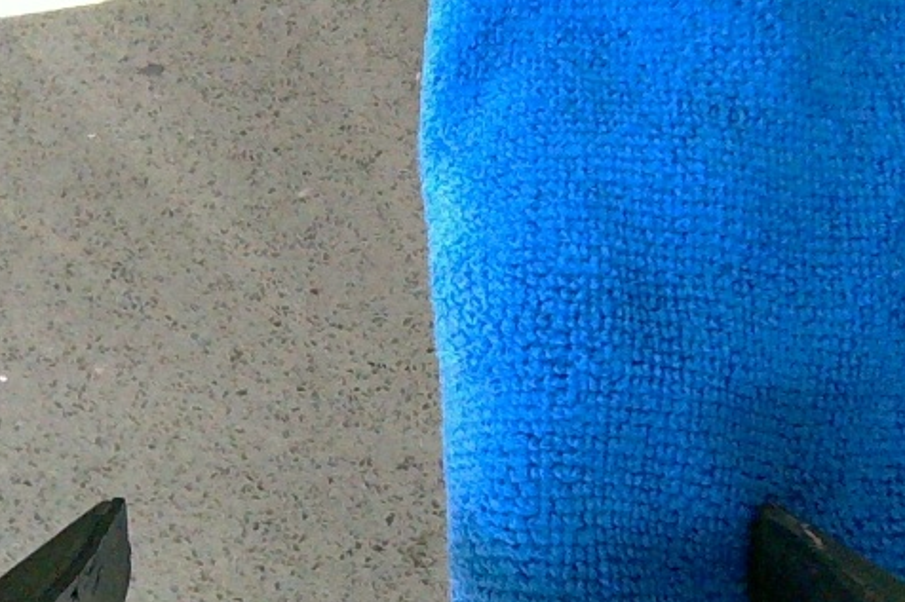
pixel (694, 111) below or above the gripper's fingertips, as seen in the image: above
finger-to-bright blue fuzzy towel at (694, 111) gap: 74 millimeters
